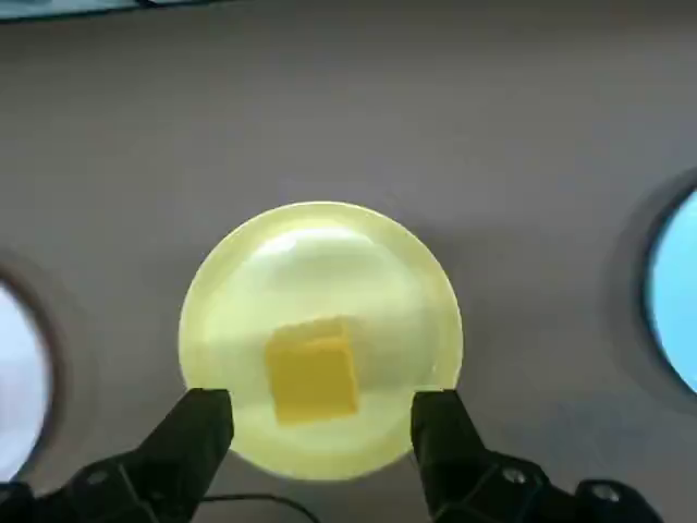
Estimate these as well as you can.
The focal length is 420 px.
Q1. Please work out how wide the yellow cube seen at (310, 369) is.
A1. 0.048 m.

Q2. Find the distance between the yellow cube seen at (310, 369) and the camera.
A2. 0.238 m.

